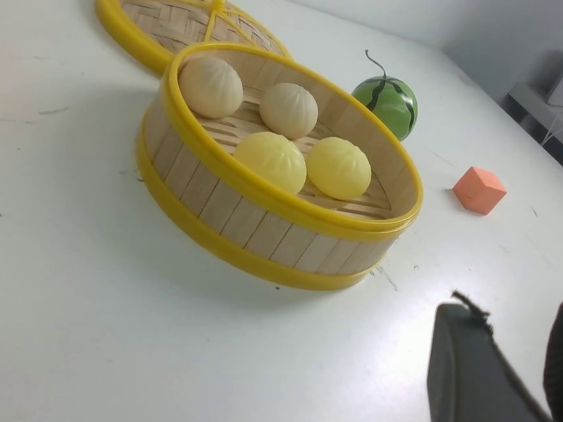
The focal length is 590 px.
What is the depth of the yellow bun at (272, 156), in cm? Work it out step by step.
Physical span ≈ 5.1 cm
Edges: (244, 138), (306, 178)
Span in the image = √((306 - 244)² + (178 - 138)²) = 74 px
Distance = focal length × physical span / span in the image = 590 × 5.1 / 74 = 40.7 cm
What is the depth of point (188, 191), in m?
0.382
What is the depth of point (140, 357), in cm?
30.4
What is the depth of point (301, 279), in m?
0.401
